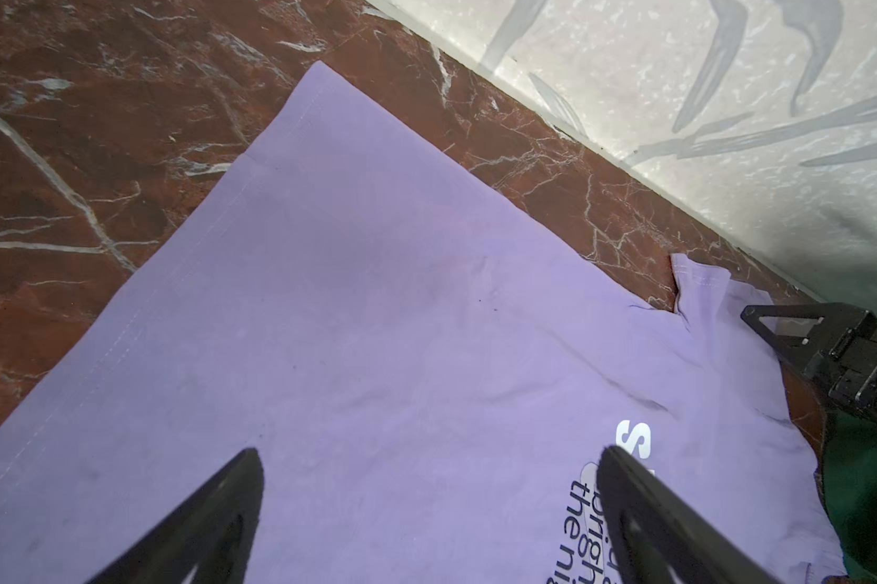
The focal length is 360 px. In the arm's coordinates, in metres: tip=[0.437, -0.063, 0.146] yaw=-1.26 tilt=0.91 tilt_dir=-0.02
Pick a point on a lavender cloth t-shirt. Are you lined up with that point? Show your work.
Lavender cloth t-shirt: at (361, 324)
Spot straight below the gripper: (340, 443)
Gap right in the image: about 0.008 m
Gap up in the image: about 0.067 m
Image right, in the arm's axes = (cos(yaw), sin(yaw)) = (cos(-1.26), sin(-1.26)) = (0.306, -0.952)
Image up, in the arm's axes = (-sin(yaw), cos(yaw)) = (0.952, 0.306)
Move = gap right * image right + gap up * image up = 0.008 * (0.306, -0.952) + 0.067 * (0.952, 0.306) = (0.066, 0.013) m
Goal = tip + move = (0.437, -0.063) + (0.066, 0.013) = (0.503, -0.050) m
Distance to move = sqrt(0.066^2 + 0.013^2) = 0.067 m
Lined up (within 0.02 m)? 0.067 >= 0.02, so no
